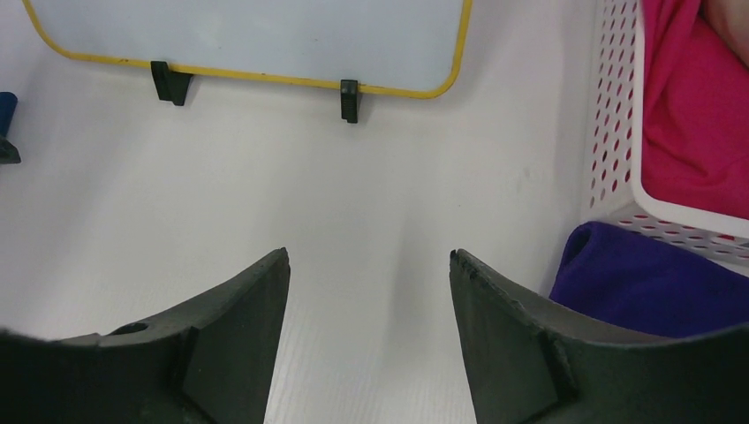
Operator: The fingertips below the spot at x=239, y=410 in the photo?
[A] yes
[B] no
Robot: B
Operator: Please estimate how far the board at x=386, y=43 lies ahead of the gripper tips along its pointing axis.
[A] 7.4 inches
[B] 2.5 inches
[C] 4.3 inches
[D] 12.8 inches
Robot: A
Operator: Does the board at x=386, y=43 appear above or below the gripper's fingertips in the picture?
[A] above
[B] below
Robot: A
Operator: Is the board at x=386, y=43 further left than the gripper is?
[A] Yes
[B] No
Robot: B
